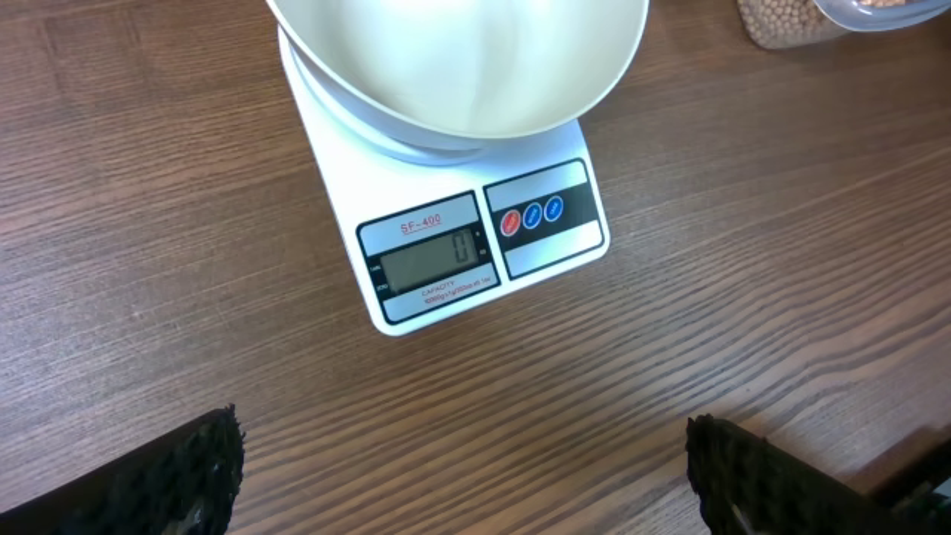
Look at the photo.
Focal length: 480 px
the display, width 2.0cm
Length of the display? 5.2cm
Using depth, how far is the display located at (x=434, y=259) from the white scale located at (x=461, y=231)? 2.1cm
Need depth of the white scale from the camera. 26.3cm
